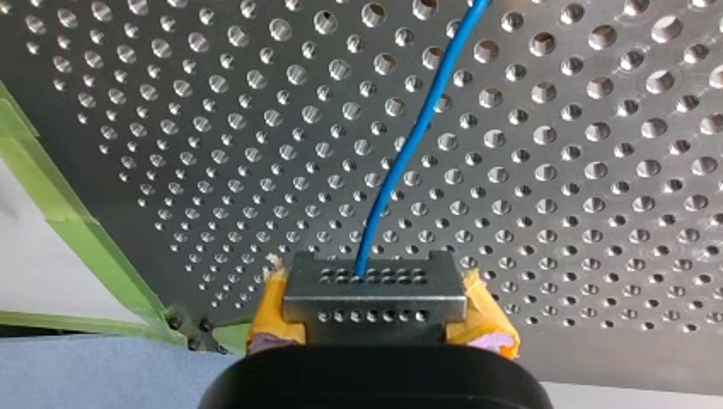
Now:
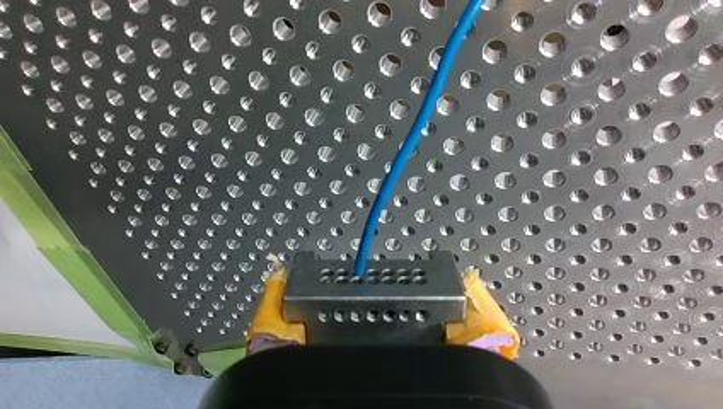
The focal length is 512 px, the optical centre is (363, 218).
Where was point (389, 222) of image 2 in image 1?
[386, 215]
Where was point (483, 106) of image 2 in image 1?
[476, 103]
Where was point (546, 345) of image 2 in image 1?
[539, 333]
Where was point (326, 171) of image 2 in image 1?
[324, 166]
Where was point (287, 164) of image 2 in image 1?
[286, 159]
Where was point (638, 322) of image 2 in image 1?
[629, 310]
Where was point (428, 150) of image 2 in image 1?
[423, 146]
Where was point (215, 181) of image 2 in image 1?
[216, 176]
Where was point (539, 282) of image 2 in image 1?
[532, 271]
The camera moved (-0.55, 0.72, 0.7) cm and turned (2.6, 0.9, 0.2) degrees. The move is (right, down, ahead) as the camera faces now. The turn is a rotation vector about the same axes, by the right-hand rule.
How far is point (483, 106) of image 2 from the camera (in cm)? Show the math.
In image 1: (476, 103)
Lens distortion: small
Corrected for the turn = (476, 103) rotated by (-2.6, -0.9, -0.2) degrees = (466, 127)
Disparity in y = 127 - 106 = 21 px
Pixels from centre = 127 - 218 = -91 px
Depth = (focal length * move down - pixels from centre * move ahead) / disparity = (512 * 0.72 - (-91) * 0.7) / 21 = (368.64 - (-63.7)) / 21 = 432.34 / 21 = 20.6 cm
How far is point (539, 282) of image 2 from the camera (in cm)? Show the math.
In image 1: (532, 271)
Lens distortion: small
Corrected for the turn = (532, 271) rotated by (-2.6, -0.9, -0.2) degrees = (524, 294)
Disparity in x = 524 - 539 = -15 px
Pixels from centre = 524 - 363 = 161 px
Depth = (focal length * move right - pixels from centre * move ahead) / disparity = (512 * (-0.55) - 161 * 0.7) / (-15) = (-281.6 - 112.7) / (-15) = -394.3 / (-15) = 26.3 cm
